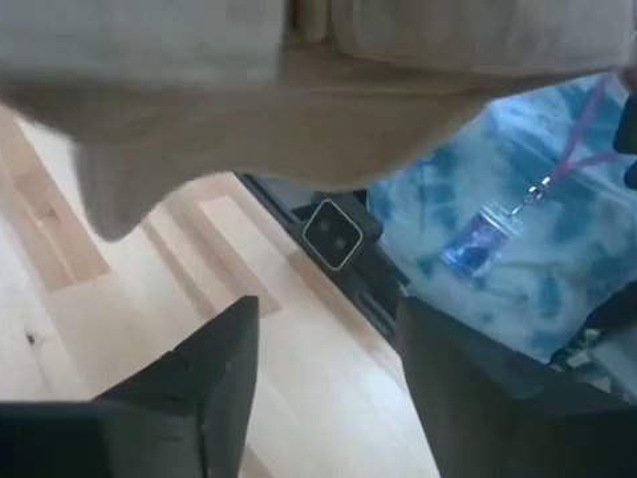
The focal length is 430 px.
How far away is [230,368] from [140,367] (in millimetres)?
185

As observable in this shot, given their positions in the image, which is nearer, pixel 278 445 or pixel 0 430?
pixel 0 430

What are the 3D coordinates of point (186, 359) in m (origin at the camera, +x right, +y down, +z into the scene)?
(-0.022, 0.020, 0.069)

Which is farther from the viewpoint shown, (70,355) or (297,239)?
(297,239)

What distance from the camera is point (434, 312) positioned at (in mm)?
96

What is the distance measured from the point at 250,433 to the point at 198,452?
0.624ft

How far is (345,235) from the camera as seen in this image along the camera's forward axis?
1.035 feet

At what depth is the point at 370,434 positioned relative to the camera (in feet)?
0.85

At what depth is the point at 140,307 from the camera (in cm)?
25.4

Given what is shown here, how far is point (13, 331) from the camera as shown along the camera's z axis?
21.4 centimetres

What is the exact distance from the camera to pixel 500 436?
0.07 m

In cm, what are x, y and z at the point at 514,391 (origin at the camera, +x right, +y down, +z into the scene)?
(2.8, 2.2, 6.4)

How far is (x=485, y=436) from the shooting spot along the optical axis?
69mm

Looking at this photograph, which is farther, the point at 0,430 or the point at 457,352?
the point at 457,352

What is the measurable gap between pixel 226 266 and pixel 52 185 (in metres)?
0.14

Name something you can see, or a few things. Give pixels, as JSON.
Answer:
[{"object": "blue tie-dye shirt", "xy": [563, 250]}]

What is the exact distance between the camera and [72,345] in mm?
221

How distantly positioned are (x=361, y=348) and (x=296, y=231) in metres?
0.11
